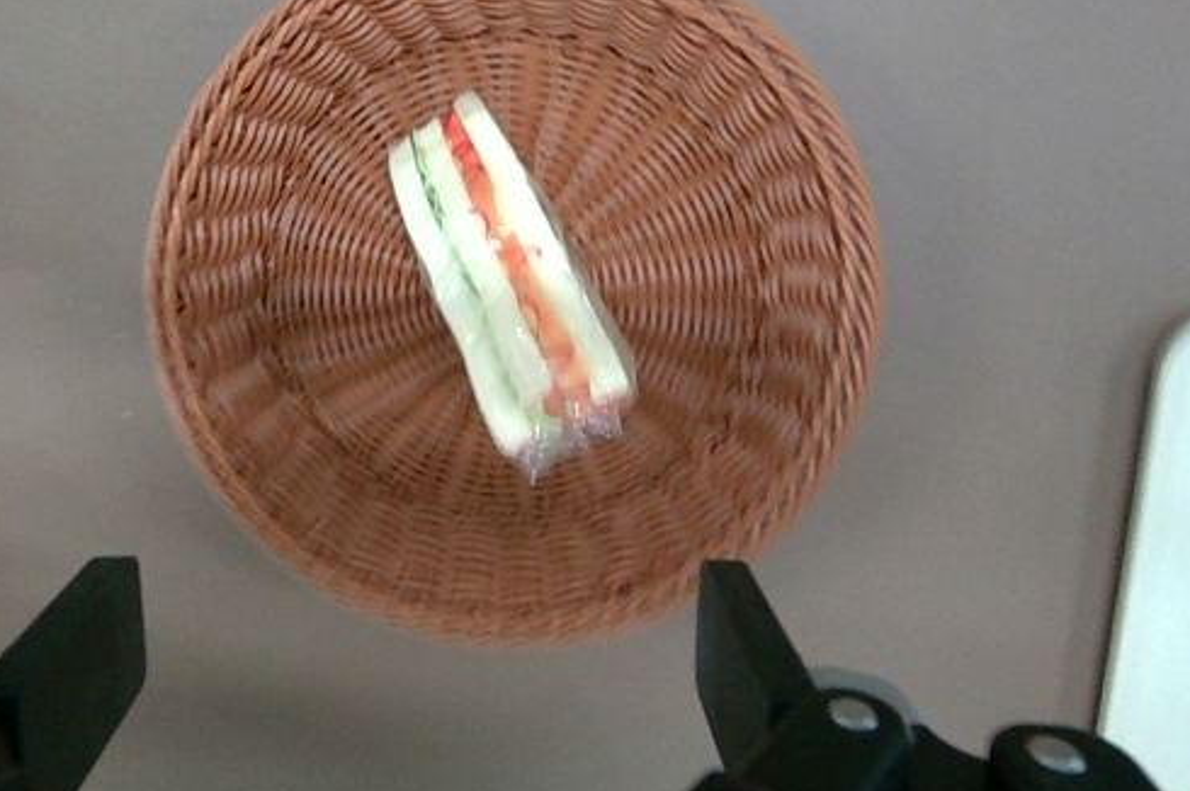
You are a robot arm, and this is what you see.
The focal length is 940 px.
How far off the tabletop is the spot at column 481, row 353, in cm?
Around 11.2 cm
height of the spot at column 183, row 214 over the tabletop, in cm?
Around 5.5 cm
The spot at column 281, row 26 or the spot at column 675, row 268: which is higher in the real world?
The spot at column 281, row 26
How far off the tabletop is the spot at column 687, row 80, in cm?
Around 2.2 cm
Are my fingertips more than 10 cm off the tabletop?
Yes
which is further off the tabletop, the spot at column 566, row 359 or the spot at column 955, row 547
The spot at column 566, row 359
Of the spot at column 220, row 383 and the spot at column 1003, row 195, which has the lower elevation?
The spot at column 1003, row 195
